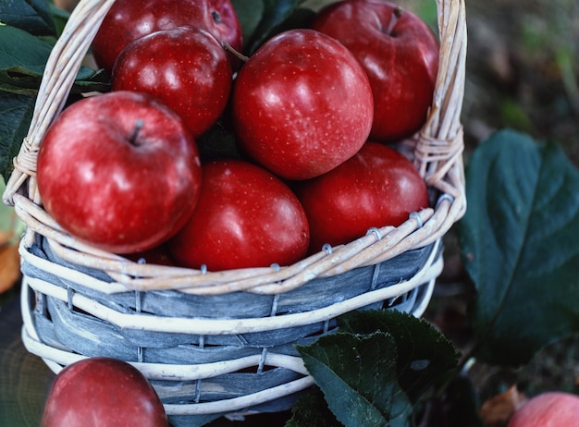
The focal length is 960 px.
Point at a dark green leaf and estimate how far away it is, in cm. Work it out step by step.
Position in the image: (410, 347)
Edge pixels: (357, 311), (446, 375)
Apparent size = √((446 − 357)² + (375 − 311)²) = 110 px
Actual size ≈ 5.6 cm
Depth = focal length × actual size / apparent size = 960 × 5.6 / 110 = 48.9 cm
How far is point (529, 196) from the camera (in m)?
0.630
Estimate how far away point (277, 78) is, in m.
0.471
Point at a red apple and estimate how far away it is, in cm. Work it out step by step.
Position in the image: (118, 171)
Edge pixels: (44, 136), (194, 206)
Apparent size = √((194 − 44)² + (206 − 136)²) = 166 px
Actual size ≈ 7.3 cm
Depth = focal length × actual size / apparent size = 960 × 7.3 / 166 = 42.2 cm
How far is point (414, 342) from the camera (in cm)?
48.5
